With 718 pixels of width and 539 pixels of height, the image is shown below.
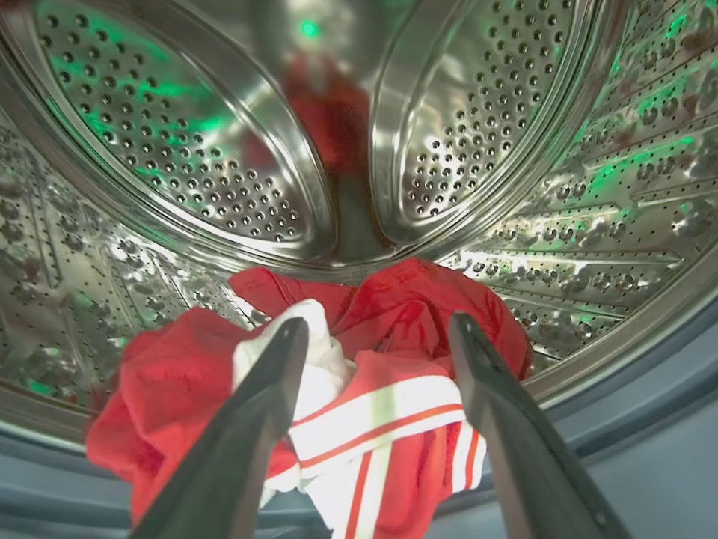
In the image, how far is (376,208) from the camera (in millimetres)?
400

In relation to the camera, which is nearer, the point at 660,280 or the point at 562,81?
the point at 660,280

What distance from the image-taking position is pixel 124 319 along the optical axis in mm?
300

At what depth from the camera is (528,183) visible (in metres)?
0.367

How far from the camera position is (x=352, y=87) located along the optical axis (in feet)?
1.011

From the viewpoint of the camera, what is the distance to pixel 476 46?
0.987 ft

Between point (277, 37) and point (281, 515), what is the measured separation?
31.2 centimetres

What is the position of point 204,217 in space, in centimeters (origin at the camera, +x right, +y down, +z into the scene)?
(-16.5, -5.6, 40.4)

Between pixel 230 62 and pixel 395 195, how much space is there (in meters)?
0.194

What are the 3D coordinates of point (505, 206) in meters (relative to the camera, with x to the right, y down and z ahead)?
(0.160, -0.068, 0.385)

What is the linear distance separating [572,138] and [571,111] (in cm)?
2.6

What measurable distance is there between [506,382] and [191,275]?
362 mm

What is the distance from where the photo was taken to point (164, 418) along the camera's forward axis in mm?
151

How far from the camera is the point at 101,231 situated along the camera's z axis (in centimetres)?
33.7

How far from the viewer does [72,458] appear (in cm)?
14.5

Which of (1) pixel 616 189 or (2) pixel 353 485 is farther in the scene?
(1) pixel 616 189

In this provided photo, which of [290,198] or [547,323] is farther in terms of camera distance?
[290,198]
